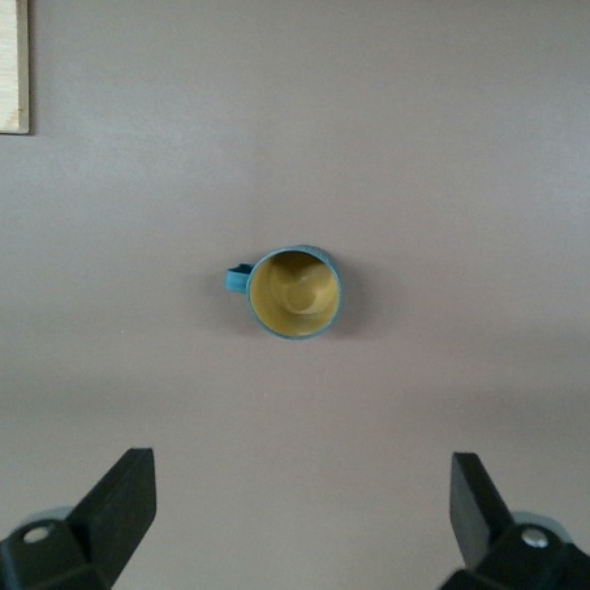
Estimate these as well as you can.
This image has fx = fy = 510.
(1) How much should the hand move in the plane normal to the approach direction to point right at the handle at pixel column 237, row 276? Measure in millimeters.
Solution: left 81 mm / up 27 mm
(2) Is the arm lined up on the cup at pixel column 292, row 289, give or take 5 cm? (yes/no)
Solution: yes
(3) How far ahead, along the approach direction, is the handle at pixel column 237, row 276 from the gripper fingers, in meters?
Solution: 0.305 m
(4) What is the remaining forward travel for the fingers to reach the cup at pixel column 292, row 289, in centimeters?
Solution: 38.3 cm
